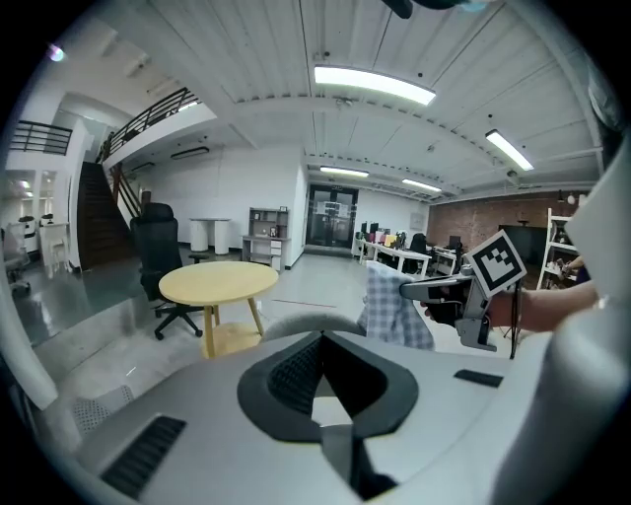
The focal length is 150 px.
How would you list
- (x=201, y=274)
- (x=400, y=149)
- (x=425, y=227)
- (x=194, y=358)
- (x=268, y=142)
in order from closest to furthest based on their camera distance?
(x=201, y=274) < (x=194, y=358) < (x=400, y=149) < (x=268, y=142) < (x=425, y=227)

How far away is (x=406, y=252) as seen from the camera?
91.87 inches

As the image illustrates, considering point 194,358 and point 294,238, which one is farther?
point 294,238

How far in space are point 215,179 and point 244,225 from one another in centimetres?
138.8

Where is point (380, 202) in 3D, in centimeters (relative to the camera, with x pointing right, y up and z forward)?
(221.1, 193.3, 490.2)

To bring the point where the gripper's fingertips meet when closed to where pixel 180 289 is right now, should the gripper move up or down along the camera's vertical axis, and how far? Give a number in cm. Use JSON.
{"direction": "down", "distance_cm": 7.7}

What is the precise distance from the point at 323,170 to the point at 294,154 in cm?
82.8

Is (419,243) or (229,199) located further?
(229,199)

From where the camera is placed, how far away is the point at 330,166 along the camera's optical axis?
10.502 feet

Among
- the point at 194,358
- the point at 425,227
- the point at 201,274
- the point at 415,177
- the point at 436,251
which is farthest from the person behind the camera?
the point at 425,227

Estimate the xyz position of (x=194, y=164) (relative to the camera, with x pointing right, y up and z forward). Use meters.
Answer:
(-3.113, 2.351, 2.765)

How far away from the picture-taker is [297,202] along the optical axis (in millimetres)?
3276

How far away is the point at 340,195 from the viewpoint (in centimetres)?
508.8

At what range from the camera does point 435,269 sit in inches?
163.32

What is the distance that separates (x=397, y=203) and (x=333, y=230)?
2.57 metres

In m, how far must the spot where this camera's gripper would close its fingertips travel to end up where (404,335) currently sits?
0.20

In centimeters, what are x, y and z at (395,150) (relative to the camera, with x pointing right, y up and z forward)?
(165.7, 227.0, 255.9)

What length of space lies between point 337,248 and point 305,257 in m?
1.44

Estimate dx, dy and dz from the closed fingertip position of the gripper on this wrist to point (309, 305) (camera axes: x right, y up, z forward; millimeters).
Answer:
(-121, -573, 1763)

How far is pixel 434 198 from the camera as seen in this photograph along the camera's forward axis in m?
4.38

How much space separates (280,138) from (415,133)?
2621mm

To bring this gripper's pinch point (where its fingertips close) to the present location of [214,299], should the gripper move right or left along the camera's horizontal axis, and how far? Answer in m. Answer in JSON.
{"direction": "left", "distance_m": 0.365}

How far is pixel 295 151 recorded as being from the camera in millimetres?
2794

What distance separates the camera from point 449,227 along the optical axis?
3825 mm

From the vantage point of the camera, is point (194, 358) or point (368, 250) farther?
point (368, 250)

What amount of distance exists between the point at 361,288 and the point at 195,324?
2.47 metres

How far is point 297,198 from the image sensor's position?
323.0cm
